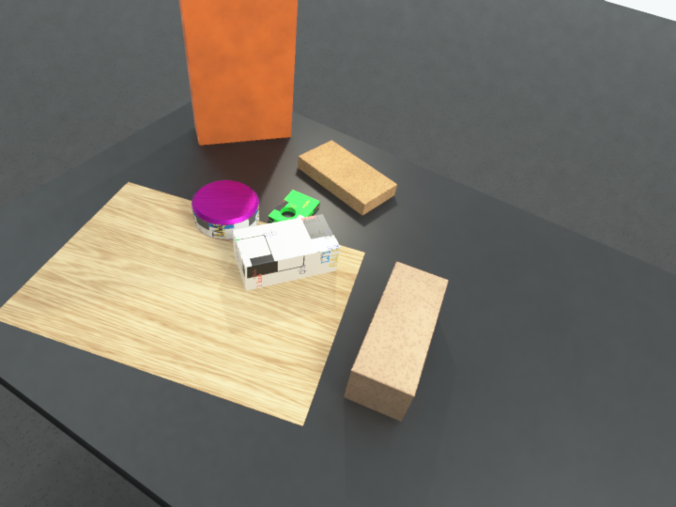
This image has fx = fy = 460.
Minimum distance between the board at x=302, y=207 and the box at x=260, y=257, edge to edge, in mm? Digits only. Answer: 17
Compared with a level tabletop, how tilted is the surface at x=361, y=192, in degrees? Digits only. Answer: 0
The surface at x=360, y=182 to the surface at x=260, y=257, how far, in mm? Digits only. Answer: 219
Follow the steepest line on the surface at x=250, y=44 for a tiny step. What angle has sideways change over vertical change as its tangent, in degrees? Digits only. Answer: 0
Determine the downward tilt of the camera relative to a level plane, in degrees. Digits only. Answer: 47
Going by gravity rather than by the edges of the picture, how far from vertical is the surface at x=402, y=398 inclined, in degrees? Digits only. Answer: 0
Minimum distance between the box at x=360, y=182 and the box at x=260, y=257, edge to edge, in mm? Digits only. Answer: 77
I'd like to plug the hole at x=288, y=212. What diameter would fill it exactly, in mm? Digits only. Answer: 22
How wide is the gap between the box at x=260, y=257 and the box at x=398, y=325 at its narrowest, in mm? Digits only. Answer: 69
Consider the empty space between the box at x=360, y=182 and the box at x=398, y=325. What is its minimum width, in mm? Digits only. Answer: 136
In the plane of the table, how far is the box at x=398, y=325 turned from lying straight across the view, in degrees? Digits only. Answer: 69
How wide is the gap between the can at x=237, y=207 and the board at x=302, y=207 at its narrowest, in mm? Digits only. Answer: 12
